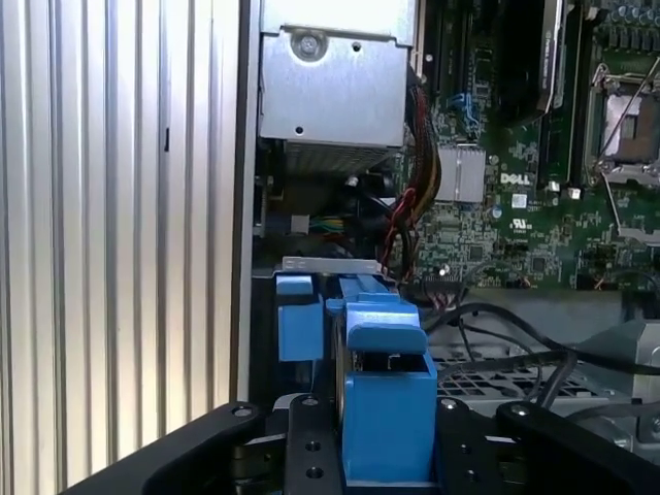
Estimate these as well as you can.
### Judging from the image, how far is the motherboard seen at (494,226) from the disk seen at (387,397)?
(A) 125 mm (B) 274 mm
B

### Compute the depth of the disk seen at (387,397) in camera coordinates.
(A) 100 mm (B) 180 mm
A

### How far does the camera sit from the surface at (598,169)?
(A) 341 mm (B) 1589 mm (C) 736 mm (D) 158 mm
A

